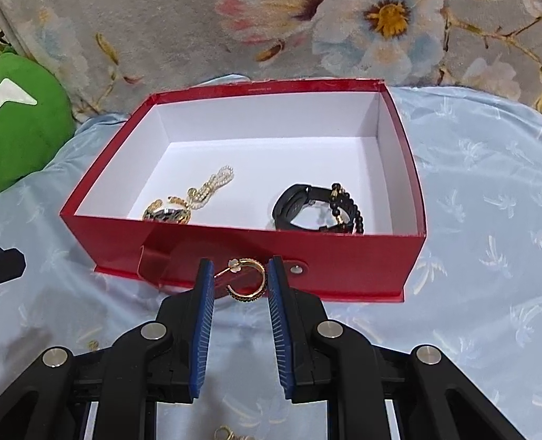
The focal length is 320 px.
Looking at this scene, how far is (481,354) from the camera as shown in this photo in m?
0.223

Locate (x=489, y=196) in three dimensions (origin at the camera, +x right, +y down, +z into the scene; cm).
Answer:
(28.5, -2.2, 35.4)

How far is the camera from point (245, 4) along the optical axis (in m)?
0.400

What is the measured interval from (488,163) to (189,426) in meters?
0.463

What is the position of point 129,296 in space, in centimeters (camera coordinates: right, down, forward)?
(-14.3, 8.1, 30.5)

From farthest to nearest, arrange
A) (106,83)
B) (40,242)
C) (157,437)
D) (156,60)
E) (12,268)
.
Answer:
(106,83) → (156,60) → (40,242) → (157,437) → (12,268)

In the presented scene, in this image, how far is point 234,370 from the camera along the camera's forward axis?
0.246m

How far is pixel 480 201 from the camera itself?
1.151ft

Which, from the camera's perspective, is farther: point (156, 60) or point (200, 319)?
point (156, 60)

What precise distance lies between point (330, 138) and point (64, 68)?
53.3 cm

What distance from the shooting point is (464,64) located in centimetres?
43.1

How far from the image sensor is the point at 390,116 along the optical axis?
0.340m

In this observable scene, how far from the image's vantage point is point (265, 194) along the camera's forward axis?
1.267 ft

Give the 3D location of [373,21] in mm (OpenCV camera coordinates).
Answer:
(159, -287, 402)

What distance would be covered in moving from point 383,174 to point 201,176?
234 millimetres

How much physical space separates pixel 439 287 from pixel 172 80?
1.715ft

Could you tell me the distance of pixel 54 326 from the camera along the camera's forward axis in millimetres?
275

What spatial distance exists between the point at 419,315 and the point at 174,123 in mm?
410

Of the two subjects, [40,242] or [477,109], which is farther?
[477,109]

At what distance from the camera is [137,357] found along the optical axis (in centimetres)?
6.5

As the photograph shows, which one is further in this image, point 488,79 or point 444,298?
point 488,79

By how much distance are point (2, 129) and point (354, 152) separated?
25.06 inches

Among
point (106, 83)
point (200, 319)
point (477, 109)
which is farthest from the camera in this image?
point (106, 83)
